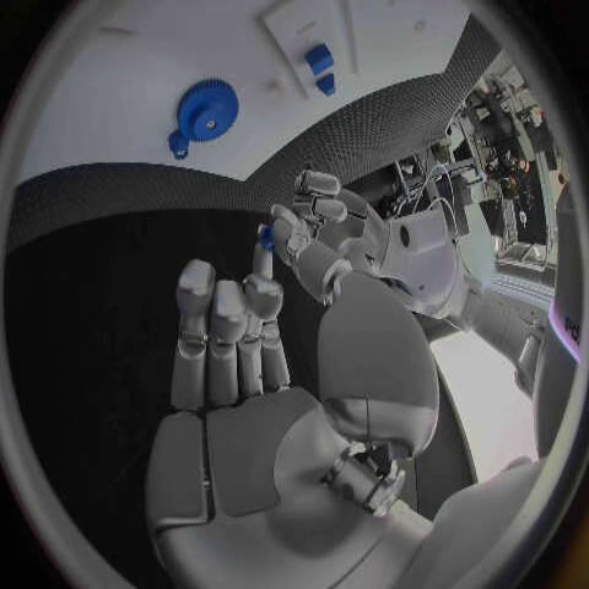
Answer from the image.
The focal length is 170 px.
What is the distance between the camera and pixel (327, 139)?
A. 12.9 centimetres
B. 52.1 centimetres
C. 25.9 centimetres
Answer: C. 25.9 centimetres
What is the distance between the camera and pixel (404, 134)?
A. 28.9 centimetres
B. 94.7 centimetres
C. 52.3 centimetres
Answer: A. 28.9 centimetres
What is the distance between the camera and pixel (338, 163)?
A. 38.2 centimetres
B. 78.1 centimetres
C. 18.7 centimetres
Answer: A. 38.2 centimetres
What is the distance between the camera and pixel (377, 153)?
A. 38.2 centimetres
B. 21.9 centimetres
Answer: A. 38.2 centimetres
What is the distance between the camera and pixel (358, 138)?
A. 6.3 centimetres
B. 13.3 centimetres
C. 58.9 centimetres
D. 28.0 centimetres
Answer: D. 28.0 centimetres
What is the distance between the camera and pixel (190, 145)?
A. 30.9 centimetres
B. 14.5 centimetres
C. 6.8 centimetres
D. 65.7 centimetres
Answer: B. 14.5 centimetres
